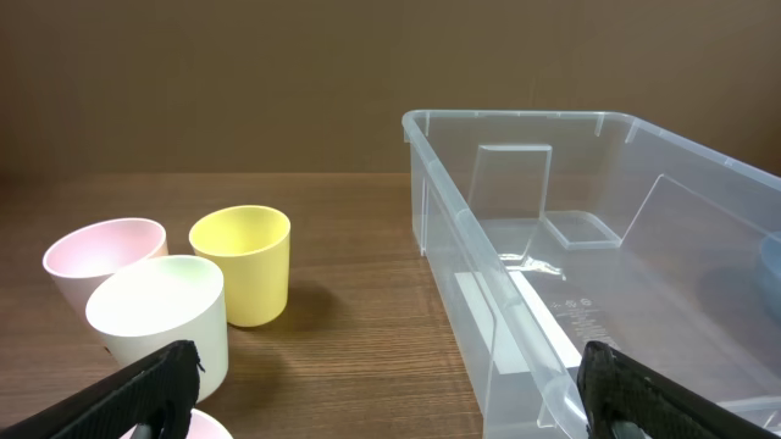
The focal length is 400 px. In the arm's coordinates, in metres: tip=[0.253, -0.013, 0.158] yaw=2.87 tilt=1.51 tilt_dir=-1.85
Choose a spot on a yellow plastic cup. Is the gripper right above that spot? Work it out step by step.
Yellow plastic cup: at (239, 237)
Going straight down, the gripper lands: below the picture
Error right in the picture ≈ -0.128 m
Error up in the picture ≈ 0.230 m
Picture right, in the arm's axes = (cos(yaw), sin(yaw)) = (cos(2.87), sin(2.87)) = (-0.963, 0.268)
Picture up, in the arm's axes = (-sin(yaw), cos(yaw)) = (-0.268, -0.963)
Move = error right × picture right + error up × picture up = -0.128 × (-0.963, 0.268) + 0.230 × (-0.268, -0.963) = (0.062, -0.256) m
Goal = tip + move = (0.253, -0.013) + (0.062, -0.256) = (0.315, -0.269) m
Length of the move = √(0.062² + (-0.256)²) = 0.263 m
Lined up (within 0.02 m)? 0.263 ≥ 0.02, so no
